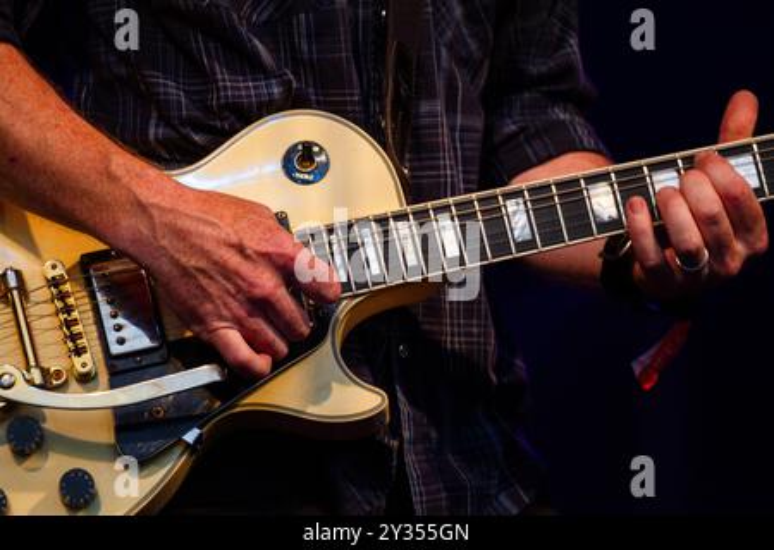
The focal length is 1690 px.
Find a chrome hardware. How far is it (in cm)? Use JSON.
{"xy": [69, 320], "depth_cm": 116.5}
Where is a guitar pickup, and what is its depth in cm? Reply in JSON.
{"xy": [124, 311], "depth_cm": 117.8}
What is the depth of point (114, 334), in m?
1.170
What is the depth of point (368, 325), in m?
1.260
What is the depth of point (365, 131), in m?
1.262
